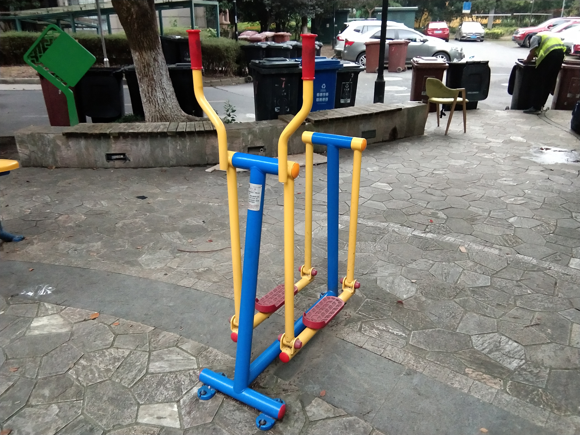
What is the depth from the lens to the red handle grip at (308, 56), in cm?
177.0
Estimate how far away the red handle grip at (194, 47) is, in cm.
198.5
